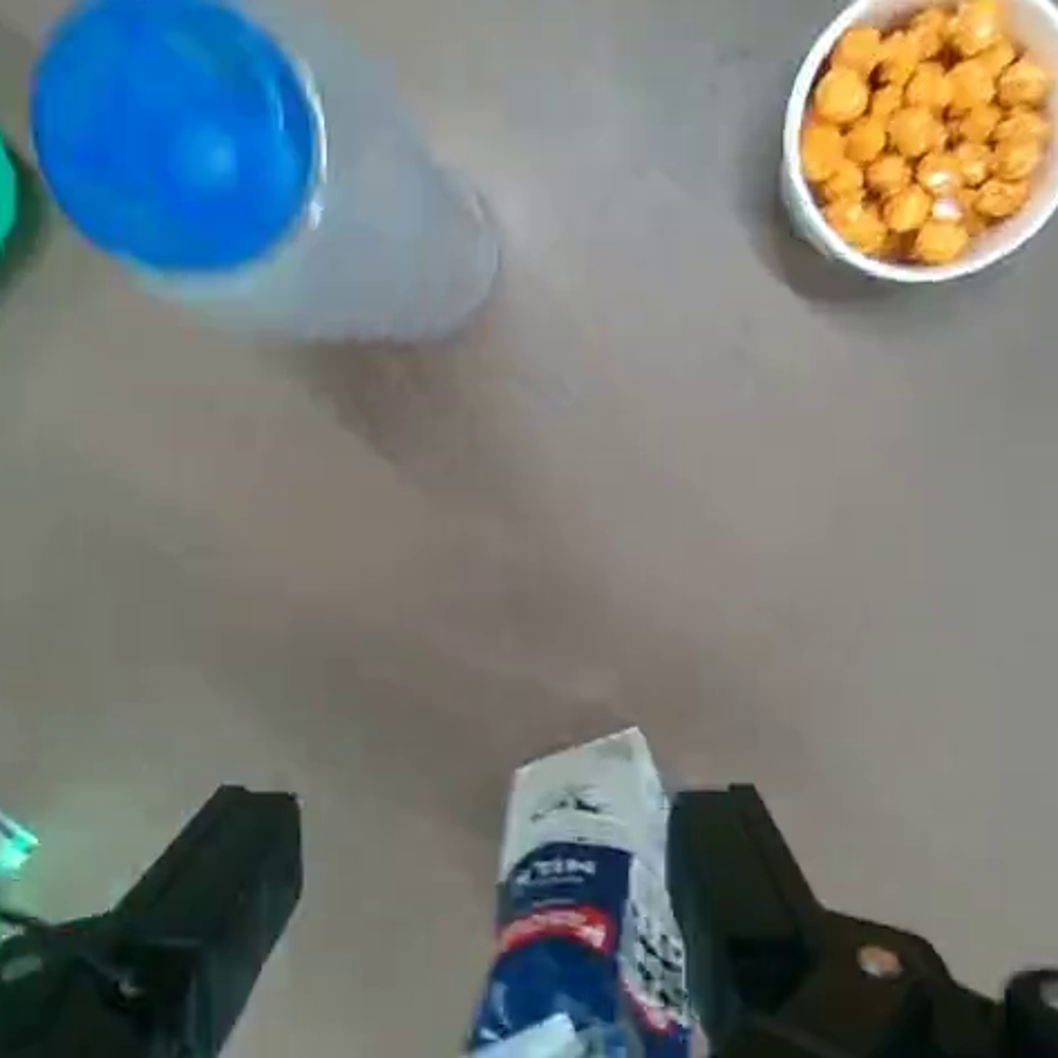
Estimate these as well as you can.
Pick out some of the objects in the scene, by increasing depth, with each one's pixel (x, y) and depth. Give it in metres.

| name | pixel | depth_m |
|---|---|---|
| orange snack ball | [860, 48] | 0.338 |
| orange snack ball | [842, 95] | 0.339 |
| orange snack ball | [1023, 83] | 0.340 |
| orange snack ball | [929, 86] | 0.340 |
| orange snack ball | [913, 130] | 0.342 |
| orange snack ball | [971, 88] | 0.342 |
| orange snack ball | [1014, 159] | 0.343 |
| orange snack ball | [864, 142] | 0.346 |
| orange snack ball | [822, 144] | 0.346 |
| orange snack ball | [889, 173] | 0.350 |
| orange snack ball | [998, 197] | 0.351 |
| orange snack ball | [938, 242] | 0.353 |
| orange snack ball | [907, 209] | 0.353 |
| orange snack ball | [853, 220] | 0.357 |

